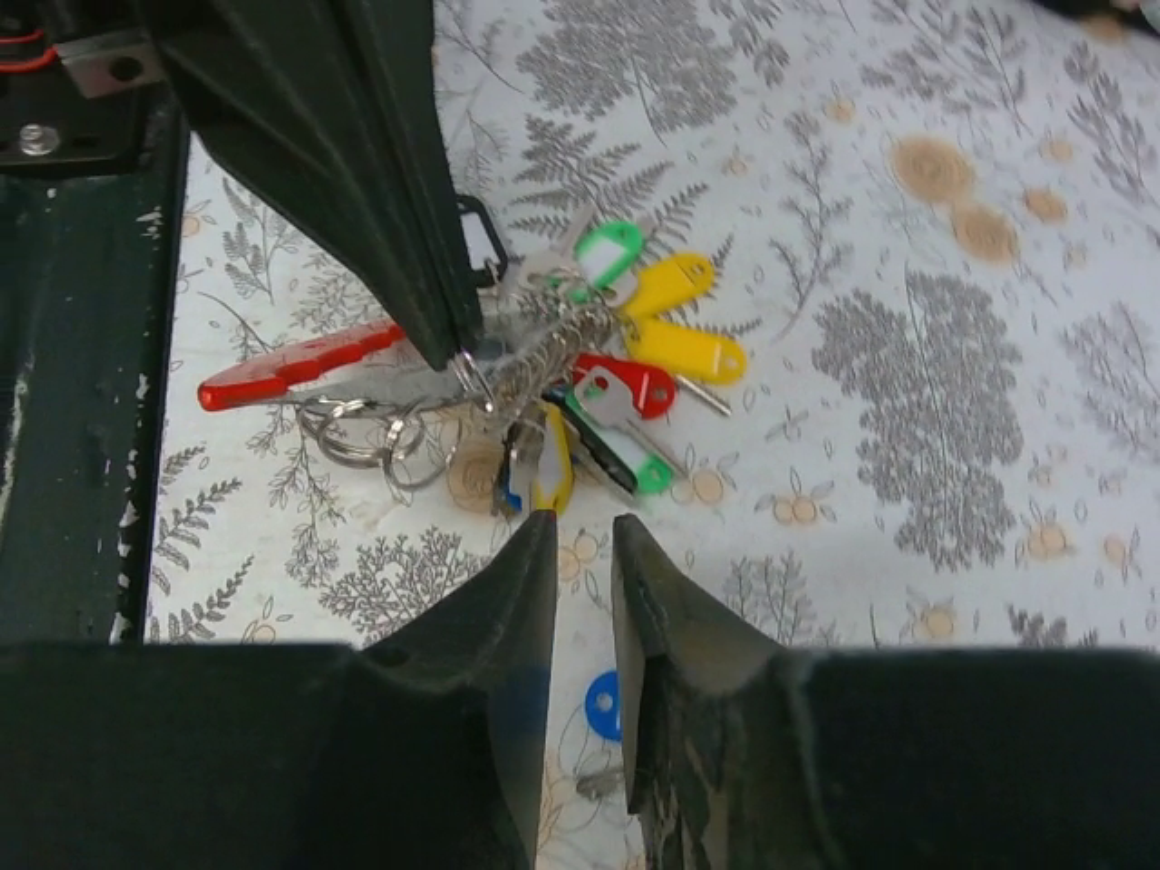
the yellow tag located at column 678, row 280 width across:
0.021 m.
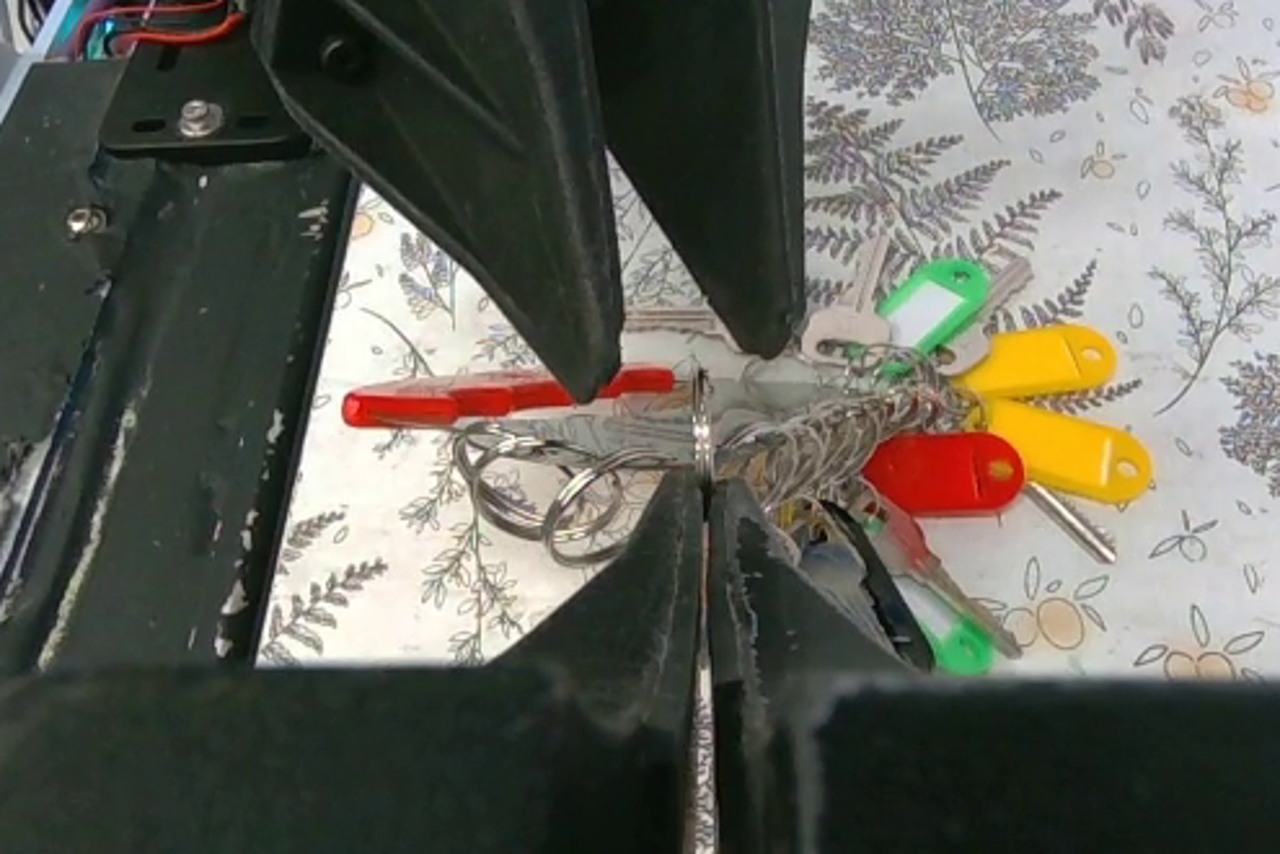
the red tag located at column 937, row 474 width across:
0.020 m.
